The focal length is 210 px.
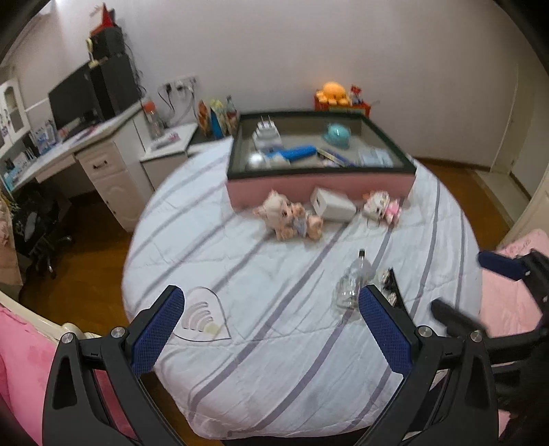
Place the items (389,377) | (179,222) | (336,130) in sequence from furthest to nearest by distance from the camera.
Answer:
1. (336,130)
2. (179,222)
3. (389,377)

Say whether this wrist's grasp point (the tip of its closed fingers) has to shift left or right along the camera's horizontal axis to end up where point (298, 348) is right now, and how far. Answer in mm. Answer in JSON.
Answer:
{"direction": "right", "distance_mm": 27}

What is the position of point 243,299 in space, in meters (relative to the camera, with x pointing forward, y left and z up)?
(0.204, 0.026, -0.074)

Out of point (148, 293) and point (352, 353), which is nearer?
point (352, 353)

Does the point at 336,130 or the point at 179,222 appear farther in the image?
the point at 336,130

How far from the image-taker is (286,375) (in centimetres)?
15.1

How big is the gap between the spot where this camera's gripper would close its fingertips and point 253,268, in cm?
9.9

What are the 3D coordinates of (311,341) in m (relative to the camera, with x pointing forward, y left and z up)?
(0.171, -0.038, -0.106)

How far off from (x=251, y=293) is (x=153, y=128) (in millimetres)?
1354

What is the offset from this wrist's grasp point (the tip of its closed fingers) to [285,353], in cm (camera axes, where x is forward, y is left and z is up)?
(3.4, -1.5, -8.0)

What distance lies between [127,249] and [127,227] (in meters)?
0.159

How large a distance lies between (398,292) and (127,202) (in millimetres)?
1331

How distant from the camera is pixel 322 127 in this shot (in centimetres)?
42.6

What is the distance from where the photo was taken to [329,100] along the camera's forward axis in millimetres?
1042

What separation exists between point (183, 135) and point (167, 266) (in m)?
1.168

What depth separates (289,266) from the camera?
0.227 metres

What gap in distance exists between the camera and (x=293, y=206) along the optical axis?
0.792 ft

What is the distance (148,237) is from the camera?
263mm

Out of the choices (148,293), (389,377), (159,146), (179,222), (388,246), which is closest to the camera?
(389,377)

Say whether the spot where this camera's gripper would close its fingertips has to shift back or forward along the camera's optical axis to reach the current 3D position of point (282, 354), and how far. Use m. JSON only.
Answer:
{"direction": "forward", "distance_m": 0.034}

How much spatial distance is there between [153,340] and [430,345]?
0.109 metres

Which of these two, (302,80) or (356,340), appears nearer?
(356,340)

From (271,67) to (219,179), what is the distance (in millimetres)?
1144

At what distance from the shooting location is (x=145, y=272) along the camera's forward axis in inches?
8.93

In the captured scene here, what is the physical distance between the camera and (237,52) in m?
0.944

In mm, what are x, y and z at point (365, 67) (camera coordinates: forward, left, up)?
(1023, -652, 1071)

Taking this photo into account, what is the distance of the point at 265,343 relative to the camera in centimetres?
17.3
